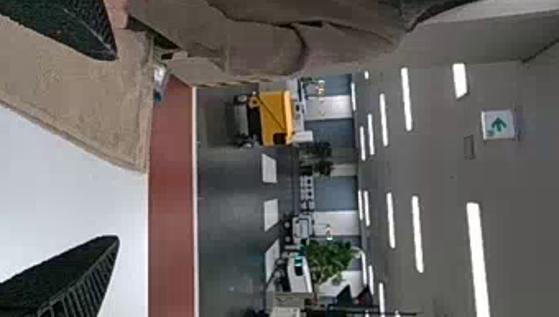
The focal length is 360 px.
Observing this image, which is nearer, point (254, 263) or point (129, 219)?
point (129, 219)

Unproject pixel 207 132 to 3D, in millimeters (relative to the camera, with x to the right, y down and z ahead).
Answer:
(-747, -275, 3673)

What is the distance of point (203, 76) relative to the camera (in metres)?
2.786

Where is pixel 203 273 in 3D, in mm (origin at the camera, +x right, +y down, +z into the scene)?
(-721, 1078, 3342)

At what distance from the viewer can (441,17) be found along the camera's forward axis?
6.884 feet

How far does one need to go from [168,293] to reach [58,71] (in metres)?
2.481

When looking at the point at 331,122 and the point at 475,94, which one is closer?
the point at 475,94

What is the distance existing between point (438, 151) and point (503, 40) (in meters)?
2.734

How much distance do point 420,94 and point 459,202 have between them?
206.1 cm

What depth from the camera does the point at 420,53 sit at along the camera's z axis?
2553 millimetres

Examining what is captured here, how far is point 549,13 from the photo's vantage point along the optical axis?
2.050 metres

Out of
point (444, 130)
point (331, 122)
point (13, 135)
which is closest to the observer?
point (13, 135)

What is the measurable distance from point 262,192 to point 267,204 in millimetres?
503

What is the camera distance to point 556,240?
2.552m

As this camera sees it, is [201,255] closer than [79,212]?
No

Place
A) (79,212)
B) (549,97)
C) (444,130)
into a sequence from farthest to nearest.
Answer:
(444,130)
(549,97)
(79,212)

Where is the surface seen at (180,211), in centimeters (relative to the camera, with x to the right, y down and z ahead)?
(-80.6, 42.4, 285.6)

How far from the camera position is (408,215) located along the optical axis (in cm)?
684.0

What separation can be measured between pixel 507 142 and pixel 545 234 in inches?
31.87

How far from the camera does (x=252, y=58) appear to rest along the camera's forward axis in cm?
67.8

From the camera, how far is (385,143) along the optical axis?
8312 millimetres

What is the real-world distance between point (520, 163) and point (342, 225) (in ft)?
26.180

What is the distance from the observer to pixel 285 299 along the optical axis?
6295mm
